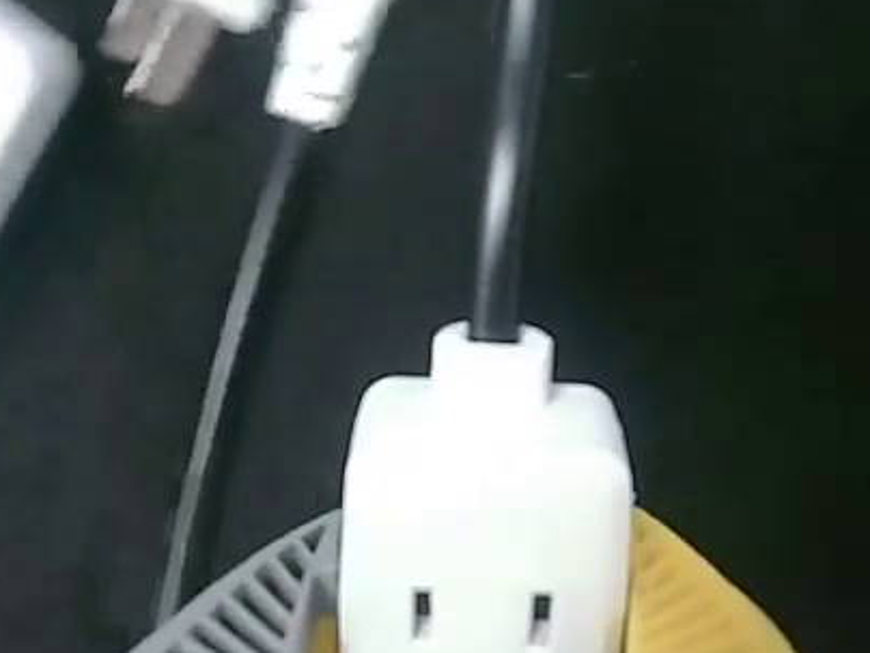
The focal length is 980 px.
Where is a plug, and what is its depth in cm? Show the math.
Pixel: (487, 501)
Edge pixels: (342, 565), (627, 583)
Span in pixels = √((627 − 342)² + (583 − 565)²) = 286 px
Real span ≈ 3.2 cm
Depth = focal length × real span / span in pixels = 980 × 3.2 / 286 = 11.0 cm
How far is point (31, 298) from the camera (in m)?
0.153
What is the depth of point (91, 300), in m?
0.154
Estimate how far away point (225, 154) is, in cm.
15.0
